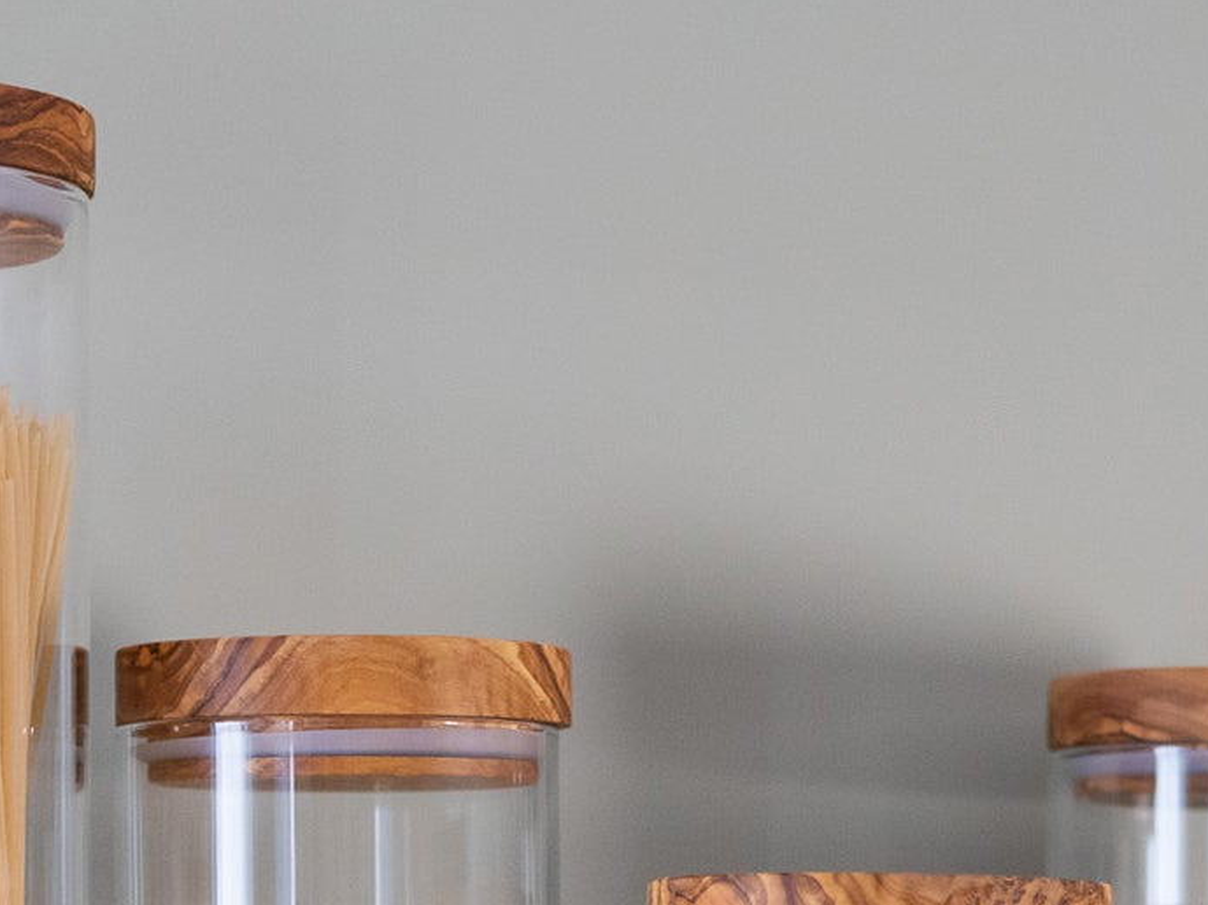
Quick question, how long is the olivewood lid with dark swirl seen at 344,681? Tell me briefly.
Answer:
I'd put the olivewood lid with dark swirl seen at 344,681 at 3.9 in.
